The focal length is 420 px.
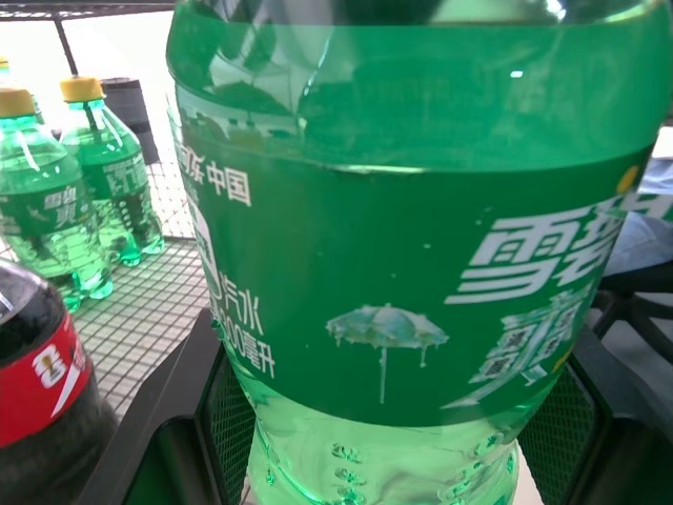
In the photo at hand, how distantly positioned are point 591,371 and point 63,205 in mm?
320

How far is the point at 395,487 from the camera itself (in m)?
0.064

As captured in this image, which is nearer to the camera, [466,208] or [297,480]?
[466,208]

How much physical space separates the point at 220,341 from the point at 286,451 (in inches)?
0.83

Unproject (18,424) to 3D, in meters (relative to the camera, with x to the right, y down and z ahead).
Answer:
(-0.121, 0.065, 0.157)

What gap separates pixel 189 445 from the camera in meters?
0.060

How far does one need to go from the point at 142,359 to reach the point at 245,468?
0.242 metres

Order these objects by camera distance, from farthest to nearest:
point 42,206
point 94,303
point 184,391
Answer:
point 94,303, point 42,206, point 184,391

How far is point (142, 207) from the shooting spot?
0.371m

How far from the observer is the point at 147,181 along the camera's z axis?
1.236 ft

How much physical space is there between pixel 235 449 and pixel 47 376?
0.133 meters

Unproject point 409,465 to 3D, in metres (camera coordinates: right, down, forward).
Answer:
(0.011, 0.032, 0.061)

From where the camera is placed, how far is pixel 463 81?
42mm

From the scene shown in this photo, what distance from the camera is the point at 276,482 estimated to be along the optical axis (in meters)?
0.074

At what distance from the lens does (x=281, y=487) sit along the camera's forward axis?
74 mm

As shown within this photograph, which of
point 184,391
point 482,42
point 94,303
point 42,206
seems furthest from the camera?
point 94,303

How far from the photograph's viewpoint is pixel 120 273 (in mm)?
377

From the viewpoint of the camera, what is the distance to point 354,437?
59 mm

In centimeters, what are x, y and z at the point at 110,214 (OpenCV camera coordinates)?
(-18.9, -3.4, 34.8)

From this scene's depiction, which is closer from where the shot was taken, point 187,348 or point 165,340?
point 187,348

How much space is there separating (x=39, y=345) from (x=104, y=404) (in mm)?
64

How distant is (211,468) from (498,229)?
0.179 ft

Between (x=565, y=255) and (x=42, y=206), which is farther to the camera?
(x=42, y=206)
